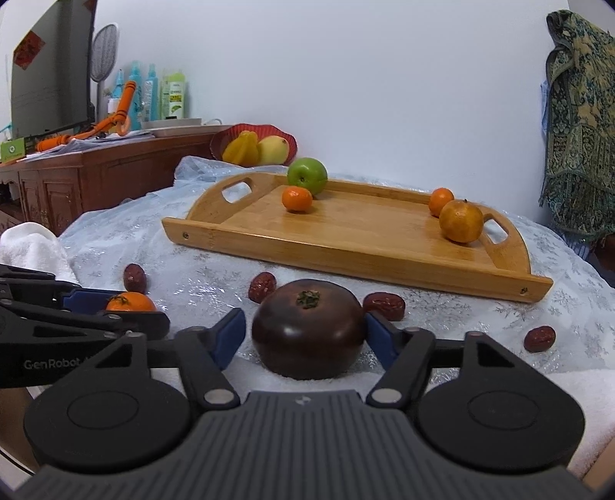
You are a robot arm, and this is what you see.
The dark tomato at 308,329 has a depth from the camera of 0.13 m.
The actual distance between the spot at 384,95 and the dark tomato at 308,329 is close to 0.72 m.
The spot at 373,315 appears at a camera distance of 0.13 m.
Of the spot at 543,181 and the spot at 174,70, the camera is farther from the spot at 174,70.
